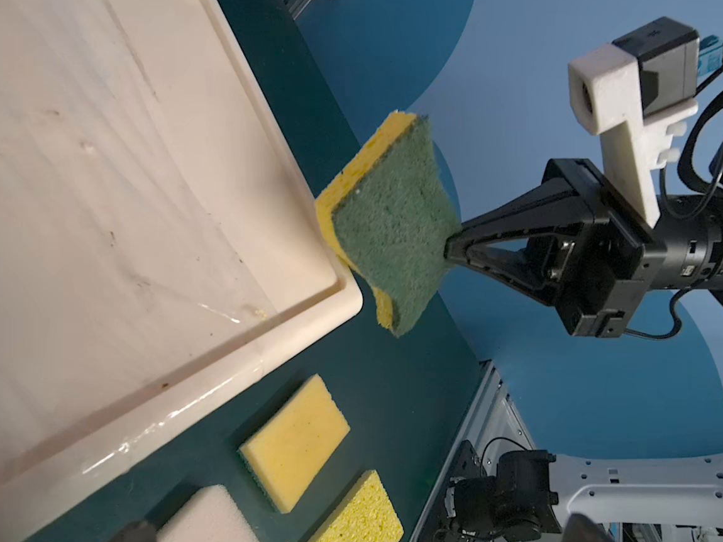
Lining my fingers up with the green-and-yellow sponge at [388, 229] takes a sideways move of 1.6 centimeters right.
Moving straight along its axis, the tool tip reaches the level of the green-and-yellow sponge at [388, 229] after 14.2 centimeters.
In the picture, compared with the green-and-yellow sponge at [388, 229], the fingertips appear lower.
